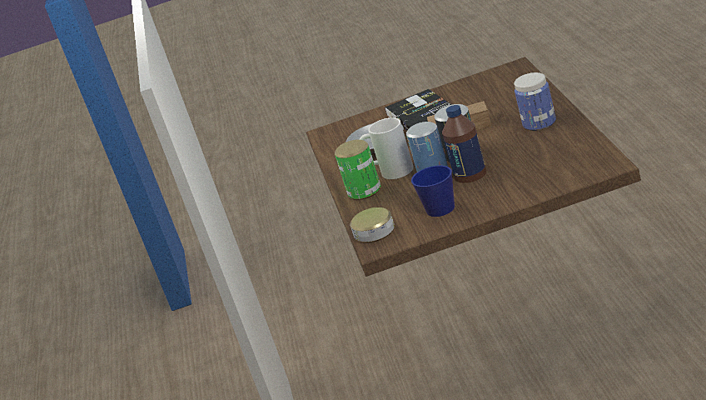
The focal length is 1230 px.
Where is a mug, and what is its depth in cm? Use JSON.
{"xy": [390, 147], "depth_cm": 261.7}
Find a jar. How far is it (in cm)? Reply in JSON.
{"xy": [534, 102], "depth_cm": 262.5}
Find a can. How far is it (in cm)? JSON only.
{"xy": [425, 146], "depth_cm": 252.8}
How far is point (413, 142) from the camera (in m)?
2.532
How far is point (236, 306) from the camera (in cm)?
235.3
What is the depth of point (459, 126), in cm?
249.5
